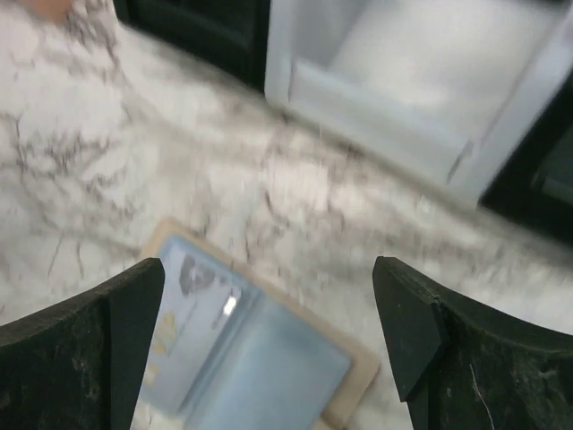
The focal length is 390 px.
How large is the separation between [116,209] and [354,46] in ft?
0.62

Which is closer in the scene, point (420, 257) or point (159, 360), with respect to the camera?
point (420, 257)

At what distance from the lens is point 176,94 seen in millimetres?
267

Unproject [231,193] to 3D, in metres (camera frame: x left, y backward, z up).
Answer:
(0.035, -0.246, 0.013)

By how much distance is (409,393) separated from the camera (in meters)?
0.11

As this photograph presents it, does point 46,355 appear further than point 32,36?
No

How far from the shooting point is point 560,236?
15.9 centimetres

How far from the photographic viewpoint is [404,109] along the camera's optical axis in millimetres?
178

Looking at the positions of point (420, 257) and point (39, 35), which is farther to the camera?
point (39, 35)

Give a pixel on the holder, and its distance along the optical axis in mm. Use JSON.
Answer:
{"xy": [253, 359], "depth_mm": 217}

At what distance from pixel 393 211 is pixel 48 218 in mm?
247

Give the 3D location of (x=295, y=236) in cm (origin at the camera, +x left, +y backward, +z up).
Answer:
(-0.5, -23.0, -1.2)

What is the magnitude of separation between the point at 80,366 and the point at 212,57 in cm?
18.0

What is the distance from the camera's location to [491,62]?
207 mm

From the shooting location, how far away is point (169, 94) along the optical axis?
0.27 m

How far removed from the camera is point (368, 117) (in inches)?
7.33

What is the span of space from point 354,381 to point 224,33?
7.86 inches

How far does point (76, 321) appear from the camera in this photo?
86 mm
